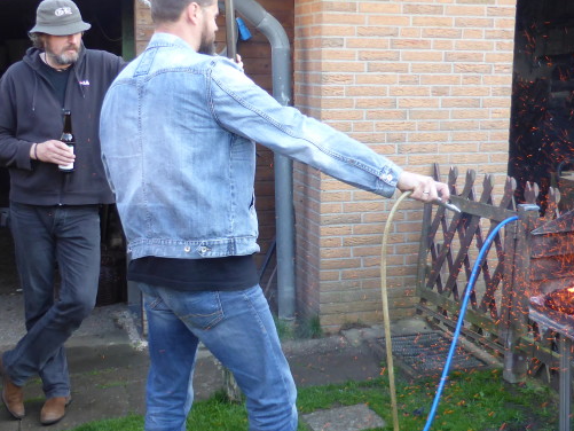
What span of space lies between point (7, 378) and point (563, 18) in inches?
286

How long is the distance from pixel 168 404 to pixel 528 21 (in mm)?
7328

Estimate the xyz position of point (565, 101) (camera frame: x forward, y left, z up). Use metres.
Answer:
(9.13, -3.15, 1.29)

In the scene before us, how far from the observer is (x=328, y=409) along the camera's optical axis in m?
4.18

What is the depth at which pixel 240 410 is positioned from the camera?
408 cm

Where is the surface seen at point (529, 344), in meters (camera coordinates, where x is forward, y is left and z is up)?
(4.17, -1.26, -0.67)

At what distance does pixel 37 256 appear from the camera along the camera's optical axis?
4005mm

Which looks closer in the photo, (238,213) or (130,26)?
(238,213)

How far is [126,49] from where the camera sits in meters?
6.06

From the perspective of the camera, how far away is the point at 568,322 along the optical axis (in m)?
3.08

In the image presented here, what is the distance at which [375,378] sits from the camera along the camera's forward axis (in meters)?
4.58

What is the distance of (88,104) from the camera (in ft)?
13.4

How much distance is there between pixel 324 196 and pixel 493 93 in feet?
4.55

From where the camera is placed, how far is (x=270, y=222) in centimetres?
625

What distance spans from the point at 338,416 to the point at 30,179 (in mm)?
1940

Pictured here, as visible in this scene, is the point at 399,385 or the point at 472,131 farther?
the point at 472,131

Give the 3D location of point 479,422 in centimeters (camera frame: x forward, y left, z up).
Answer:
(394, -95, -102)

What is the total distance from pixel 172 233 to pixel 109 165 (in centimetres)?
37

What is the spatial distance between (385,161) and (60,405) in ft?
8.07

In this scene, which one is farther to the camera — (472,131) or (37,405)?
(472,131)

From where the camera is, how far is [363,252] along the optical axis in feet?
17.7

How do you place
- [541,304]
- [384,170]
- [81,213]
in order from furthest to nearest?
[81,213] > [541,304] > [384,170]

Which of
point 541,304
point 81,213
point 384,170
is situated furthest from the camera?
point 81,213
